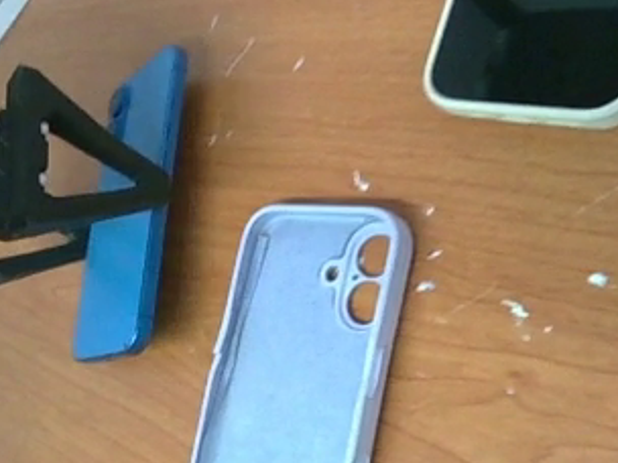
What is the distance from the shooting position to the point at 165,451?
1.102 ft

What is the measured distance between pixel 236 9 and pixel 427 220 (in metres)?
0.16

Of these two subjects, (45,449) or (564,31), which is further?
(45,449)

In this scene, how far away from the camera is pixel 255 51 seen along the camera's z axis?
366mm

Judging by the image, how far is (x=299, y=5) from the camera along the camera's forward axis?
355mm

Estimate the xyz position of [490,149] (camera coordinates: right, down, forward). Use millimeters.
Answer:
(61, -28, 280)

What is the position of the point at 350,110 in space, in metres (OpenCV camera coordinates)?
(0.016, -0.048, 0.322)

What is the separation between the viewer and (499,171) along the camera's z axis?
0.904 ft

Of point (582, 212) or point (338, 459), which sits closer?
point (582, 212)

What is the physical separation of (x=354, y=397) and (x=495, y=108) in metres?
0.11

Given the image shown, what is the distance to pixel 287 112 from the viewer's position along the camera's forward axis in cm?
34.3

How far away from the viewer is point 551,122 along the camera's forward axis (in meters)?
0.26

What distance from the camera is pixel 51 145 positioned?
1.483 ft

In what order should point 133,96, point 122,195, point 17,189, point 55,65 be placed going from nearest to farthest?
1. point 17,189
2. point 122,195
3. point 133,96
4. point 55,65

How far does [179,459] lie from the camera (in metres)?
0.33

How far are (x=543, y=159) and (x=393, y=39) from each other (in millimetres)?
84

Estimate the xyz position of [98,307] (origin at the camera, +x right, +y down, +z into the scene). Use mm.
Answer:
(-94, 34, 348)

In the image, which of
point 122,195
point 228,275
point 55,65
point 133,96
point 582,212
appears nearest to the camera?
point 582,212

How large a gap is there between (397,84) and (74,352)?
0.605 ft

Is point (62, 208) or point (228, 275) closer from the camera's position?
point (62, 208)

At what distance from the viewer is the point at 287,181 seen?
0.33 m

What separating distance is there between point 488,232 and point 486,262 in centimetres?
1.0

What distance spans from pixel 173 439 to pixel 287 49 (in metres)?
0.18
